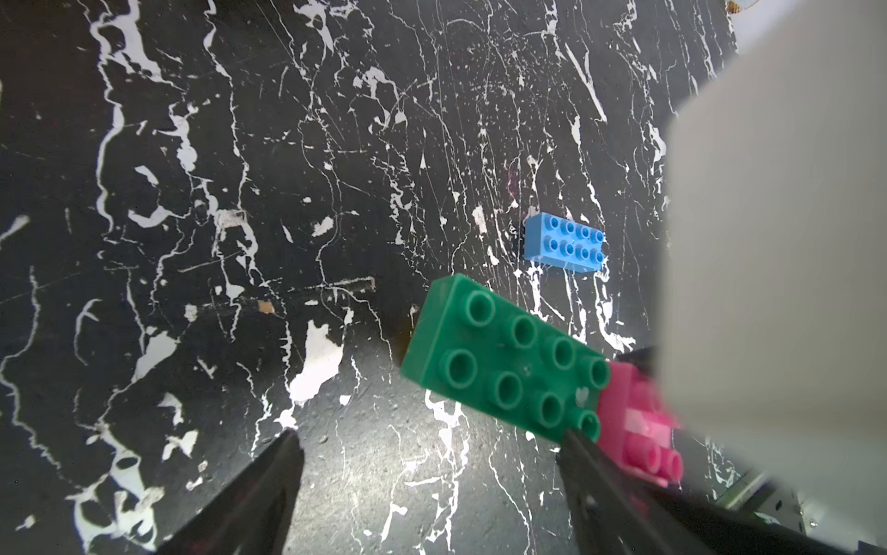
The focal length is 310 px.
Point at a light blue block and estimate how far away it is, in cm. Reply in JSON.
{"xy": [561, 243], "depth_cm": 23.7}
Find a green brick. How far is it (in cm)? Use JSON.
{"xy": [485, 353], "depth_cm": 8.7}
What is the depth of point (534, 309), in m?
0.244
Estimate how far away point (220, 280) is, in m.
0.161
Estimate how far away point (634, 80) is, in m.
0.339
